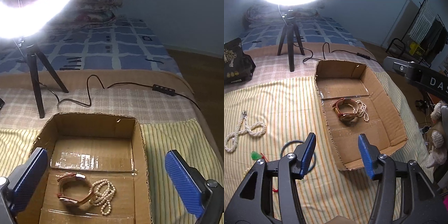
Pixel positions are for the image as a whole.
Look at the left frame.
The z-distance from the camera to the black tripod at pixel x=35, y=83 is 341 mm.
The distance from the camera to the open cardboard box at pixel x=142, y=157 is 238 mm.
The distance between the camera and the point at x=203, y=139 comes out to 316 mm.
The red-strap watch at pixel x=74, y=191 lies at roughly 238 mm from the camera.
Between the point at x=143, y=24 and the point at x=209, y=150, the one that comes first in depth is the point at x=209, y=150.
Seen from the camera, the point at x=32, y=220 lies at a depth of 176 mm.
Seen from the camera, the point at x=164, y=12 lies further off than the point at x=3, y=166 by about 1010 mm.
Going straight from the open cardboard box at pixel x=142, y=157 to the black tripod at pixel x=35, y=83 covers 290 mm.
